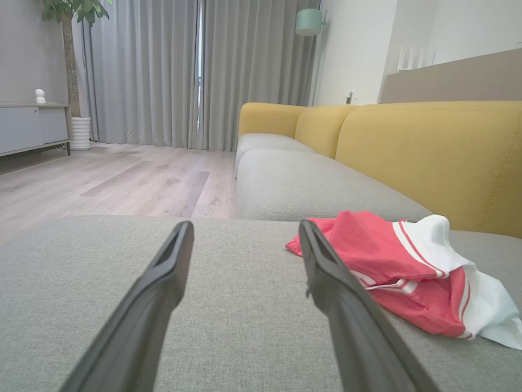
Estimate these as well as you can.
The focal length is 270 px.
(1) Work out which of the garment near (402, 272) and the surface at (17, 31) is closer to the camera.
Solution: The garment near (402, 272).
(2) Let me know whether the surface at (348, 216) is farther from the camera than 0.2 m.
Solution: Yes.
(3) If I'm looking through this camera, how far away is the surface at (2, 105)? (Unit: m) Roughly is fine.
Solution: Around 1.7 m.
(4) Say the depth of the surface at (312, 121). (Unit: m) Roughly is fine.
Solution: Around 2.3 m.
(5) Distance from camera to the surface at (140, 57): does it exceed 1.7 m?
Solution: Yes.
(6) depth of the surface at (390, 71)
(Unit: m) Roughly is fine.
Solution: Around 1.9 m.
